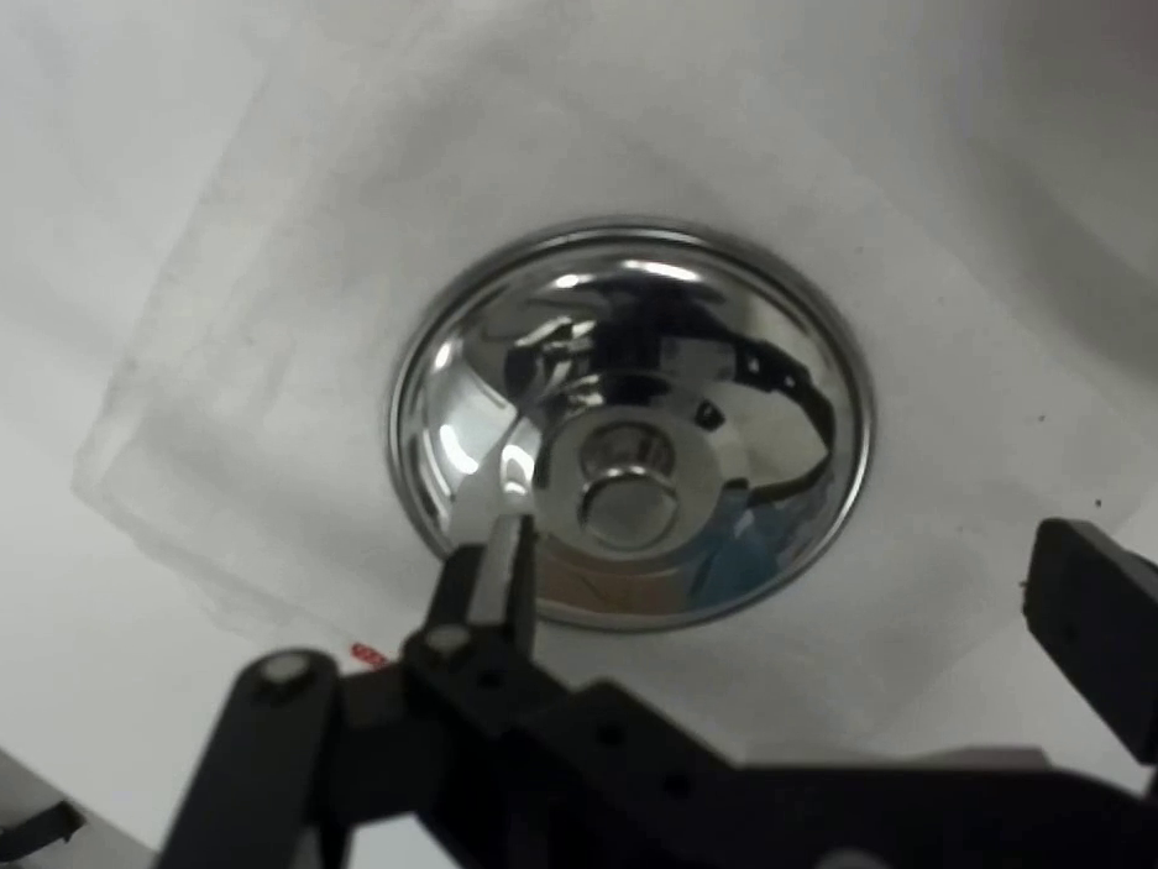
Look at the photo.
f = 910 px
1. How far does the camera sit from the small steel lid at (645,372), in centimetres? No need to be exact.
16
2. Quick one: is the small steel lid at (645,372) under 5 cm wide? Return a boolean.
false
